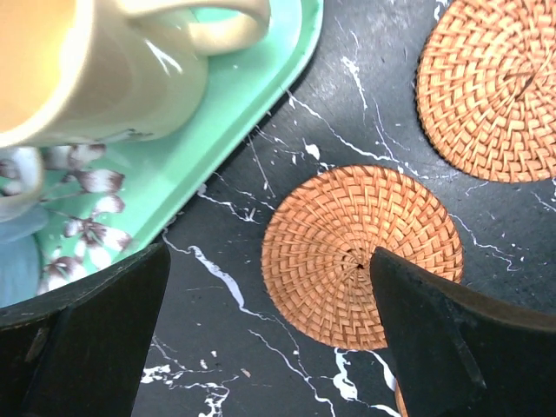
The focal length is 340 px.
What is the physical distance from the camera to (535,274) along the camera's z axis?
0.178 m

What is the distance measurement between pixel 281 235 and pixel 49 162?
0.475 ft

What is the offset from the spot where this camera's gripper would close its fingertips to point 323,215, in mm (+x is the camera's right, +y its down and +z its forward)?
(30, -16, 34)

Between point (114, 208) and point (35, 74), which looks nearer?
point (35, 74)

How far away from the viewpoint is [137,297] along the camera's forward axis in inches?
4.60

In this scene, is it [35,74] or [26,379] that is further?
[35,74]

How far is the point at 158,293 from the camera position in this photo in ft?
0.451

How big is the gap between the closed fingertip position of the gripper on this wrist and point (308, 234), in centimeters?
4.4

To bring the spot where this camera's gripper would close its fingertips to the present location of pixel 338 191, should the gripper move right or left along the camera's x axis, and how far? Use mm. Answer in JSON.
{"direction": "right", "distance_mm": 37}

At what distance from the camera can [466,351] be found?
0.074m

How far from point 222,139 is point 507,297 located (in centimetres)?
17.6

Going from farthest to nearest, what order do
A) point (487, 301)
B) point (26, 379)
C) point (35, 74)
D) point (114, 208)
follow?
1. point (114, 208)
2. point (35, 74)
3. point (487, 301)
4. point (26, 379)

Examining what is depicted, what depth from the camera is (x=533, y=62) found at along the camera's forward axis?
0.496 feet

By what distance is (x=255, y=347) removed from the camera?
0.214 meters

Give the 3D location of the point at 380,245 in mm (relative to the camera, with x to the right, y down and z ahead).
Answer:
(58, 19, 182)

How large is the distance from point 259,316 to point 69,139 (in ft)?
0.470

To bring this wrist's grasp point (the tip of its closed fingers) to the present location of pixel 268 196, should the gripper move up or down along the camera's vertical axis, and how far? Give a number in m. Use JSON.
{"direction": "up", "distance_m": 0.027}

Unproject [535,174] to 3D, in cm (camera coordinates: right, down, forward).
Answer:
(12.7, -1.8, 16.2)

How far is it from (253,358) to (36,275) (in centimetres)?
14.7

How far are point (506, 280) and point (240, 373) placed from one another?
16.7 centimetres

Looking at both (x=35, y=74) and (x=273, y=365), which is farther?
(x=273, y=365)

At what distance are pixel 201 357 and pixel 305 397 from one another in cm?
7.1

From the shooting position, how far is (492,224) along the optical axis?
6.93 inches

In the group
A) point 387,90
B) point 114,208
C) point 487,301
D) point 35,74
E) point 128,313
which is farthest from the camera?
point 114,208

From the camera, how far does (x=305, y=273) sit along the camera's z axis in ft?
0.632

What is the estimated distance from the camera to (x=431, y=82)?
160mm

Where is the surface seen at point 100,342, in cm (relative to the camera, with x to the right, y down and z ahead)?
(-4.7, 3.6, 9.2)
